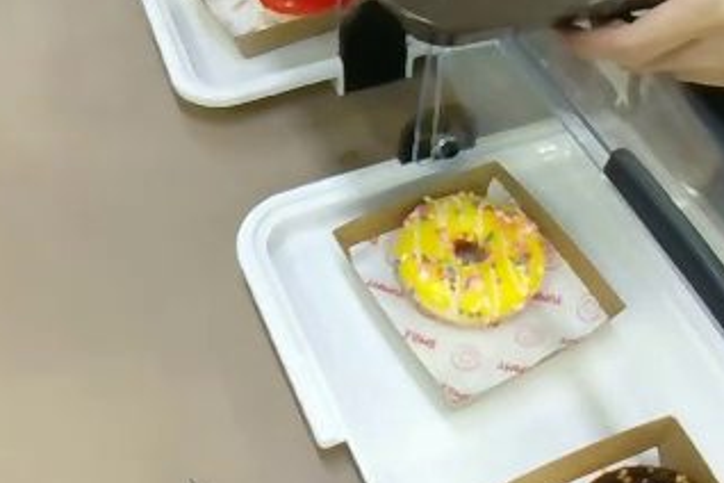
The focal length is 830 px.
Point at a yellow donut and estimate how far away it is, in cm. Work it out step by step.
Pixel: (470, 254)
Opposite edges: (398, 236), (541, 284)
Span in the image = √((541 - 398)² + (284 - 236)²) = 151 px
Real span ≈ 9.4 cm
Depth = focal length · real span / span in the image = 830 · 9.4 / 151 = 51.7 cm
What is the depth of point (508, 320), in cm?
51.2
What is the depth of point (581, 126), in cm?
60.3
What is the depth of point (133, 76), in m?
0.638
